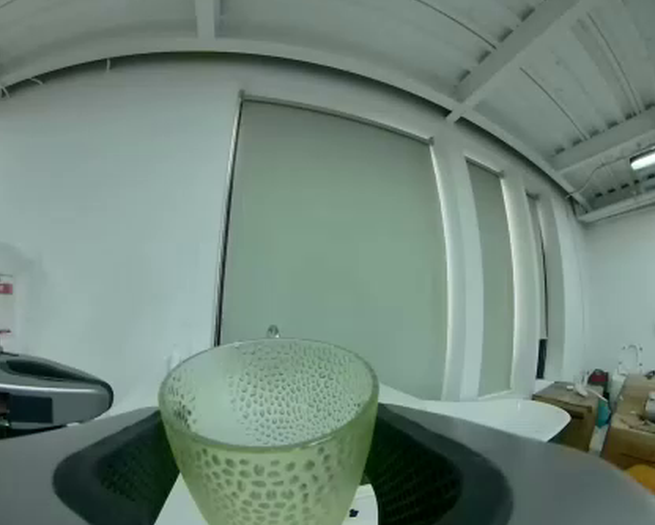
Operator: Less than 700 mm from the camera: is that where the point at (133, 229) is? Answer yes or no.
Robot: No.
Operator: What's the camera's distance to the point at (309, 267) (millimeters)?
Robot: 1310 mm, roughly.
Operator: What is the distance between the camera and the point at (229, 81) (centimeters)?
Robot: I'd say 122.2 cm.
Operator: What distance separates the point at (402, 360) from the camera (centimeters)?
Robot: It's about 141.7 cm away.
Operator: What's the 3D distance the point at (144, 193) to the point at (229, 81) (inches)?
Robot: The distance is about 35.0 in.
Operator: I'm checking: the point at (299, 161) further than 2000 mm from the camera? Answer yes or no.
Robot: No.
